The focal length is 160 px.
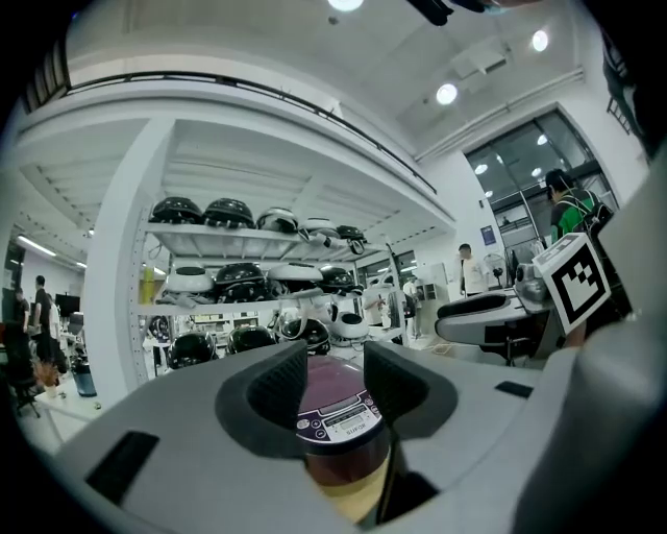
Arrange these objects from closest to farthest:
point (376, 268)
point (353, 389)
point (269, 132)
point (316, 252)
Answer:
point (353, 389)
point (269, 132)
point (316, 252)
point (376, 268)

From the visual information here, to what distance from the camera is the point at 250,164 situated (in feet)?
4.766

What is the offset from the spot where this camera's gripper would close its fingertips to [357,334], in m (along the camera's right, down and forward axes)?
(0.159, 0.491, 1.047)

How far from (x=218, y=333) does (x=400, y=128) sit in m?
8.332

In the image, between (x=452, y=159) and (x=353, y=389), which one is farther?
(x=452, y=159)

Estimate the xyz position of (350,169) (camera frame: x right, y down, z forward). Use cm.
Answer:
(14.6, -97.5, 148.0)

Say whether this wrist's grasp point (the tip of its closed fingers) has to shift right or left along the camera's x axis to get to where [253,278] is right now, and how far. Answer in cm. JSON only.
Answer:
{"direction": "left", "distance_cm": 47.7}

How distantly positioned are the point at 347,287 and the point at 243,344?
30.91 inches

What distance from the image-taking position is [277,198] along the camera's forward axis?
2146 millimetres

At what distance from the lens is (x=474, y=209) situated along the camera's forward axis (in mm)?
3314

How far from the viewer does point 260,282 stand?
889mm

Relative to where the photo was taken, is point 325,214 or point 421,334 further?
point 421,334

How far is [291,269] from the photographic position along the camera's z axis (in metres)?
0.951

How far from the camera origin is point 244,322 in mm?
4745

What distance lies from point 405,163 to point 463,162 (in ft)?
7.634

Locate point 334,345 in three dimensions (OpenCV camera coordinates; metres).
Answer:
(-0.020, 0.660, 1.189)

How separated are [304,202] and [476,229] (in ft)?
14.132

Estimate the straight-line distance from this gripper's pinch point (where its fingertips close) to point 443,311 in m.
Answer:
0.166

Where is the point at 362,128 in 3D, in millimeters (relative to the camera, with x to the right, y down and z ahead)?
(548, -2896, 2743)

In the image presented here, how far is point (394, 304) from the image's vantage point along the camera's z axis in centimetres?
163.1

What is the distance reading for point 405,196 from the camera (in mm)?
2067

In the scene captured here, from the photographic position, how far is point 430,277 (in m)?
3.927

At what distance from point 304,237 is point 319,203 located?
1651 millimetres

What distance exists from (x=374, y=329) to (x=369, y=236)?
310.4 cm

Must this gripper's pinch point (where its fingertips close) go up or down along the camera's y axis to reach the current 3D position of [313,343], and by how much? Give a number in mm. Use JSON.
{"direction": "down", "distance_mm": 473}

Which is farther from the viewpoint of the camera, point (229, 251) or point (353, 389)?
point (229, 251)

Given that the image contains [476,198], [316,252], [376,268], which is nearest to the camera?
[316,252]
